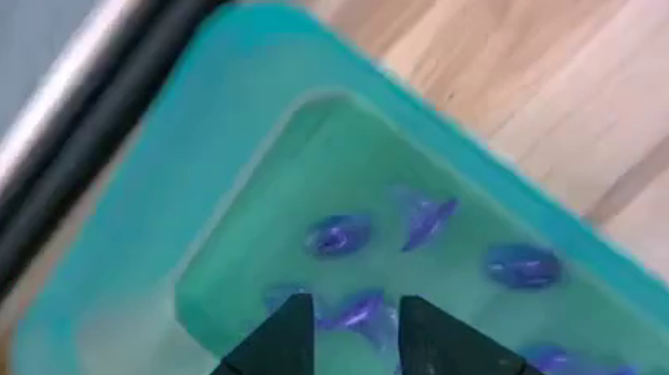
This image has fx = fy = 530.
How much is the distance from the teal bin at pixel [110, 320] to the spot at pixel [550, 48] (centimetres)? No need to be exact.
19 cm
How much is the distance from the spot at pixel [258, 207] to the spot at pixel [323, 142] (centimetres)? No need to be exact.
3 cm
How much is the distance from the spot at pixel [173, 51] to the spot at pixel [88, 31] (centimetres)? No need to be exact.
4 cm
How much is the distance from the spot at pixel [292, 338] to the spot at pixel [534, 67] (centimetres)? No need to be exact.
13 cm
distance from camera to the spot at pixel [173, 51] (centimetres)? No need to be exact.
18 cm
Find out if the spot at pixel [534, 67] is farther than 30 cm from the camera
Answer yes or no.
no
